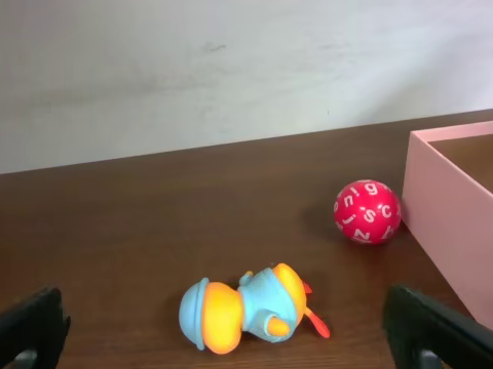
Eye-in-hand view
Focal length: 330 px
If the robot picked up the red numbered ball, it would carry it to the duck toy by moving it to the left in the frame.
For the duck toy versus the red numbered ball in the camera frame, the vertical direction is down.
